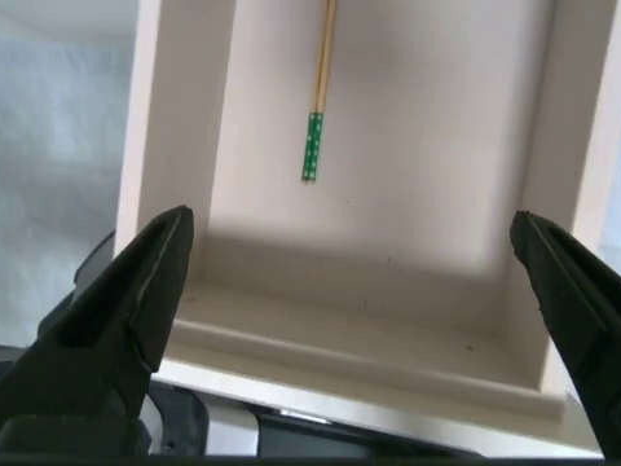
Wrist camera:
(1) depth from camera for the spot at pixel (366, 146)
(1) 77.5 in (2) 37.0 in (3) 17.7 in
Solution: (3) 17.7 in
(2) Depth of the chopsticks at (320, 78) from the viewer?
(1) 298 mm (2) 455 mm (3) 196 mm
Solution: (2) 455 mm
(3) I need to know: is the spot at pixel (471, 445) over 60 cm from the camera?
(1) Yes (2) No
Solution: (2) No
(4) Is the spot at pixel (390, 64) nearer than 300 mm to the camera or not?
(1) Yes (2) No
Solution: (2) No
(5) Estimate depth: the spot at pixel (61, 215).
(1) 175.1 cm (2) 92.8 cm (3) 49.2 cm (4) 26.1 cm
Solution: (2) 92.8 cm
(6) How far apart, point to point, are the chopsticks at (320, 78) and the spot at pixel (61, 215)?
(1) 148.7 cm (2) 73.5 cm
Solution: (2) 73.5 cm
